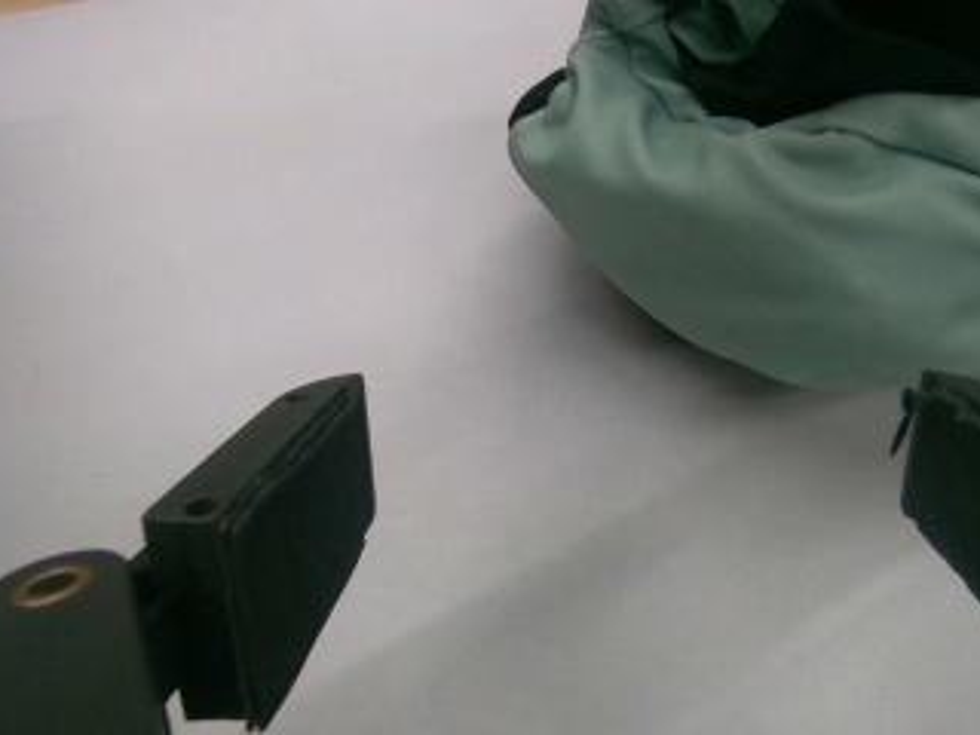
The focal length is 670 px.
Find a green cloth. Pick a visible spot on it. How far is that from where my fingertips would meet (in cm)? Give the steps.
Where the fingertips would meet: at (624, 411), depth ≈ 11.4 cm
Green cloth: at (883, 237), depth ≈ 12.4 cm
Ahead = object depth - fingertip depth = 12.4 - 11.4 = 1.0 cm
Right of the fingertips ≈ 4.9 cm
Down from the fingertips ≈ -3.2 cm
Straight-line distance = √(ahead² + right² + down²) = √(1.0² + 4.9² + (-3.2)²) = 5.9 cm
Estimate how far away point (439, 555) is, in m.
0.148
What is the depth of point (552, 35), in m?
0.300
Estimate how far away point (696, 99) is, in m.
0.145
